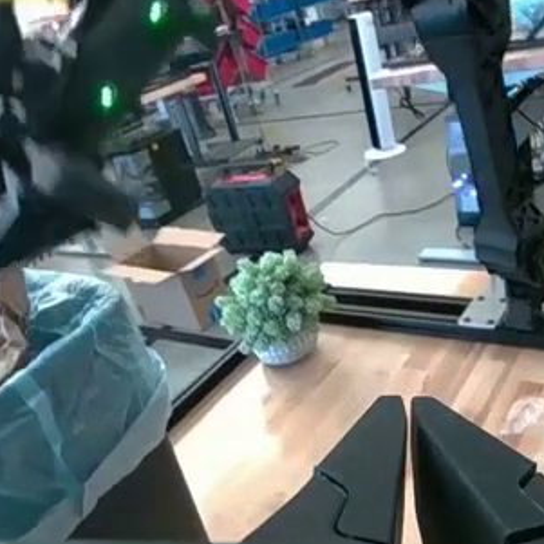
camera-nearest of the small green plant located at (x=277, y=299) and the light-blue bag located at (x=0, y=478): light-blue bag
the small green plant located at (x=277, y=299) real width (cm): 13.7
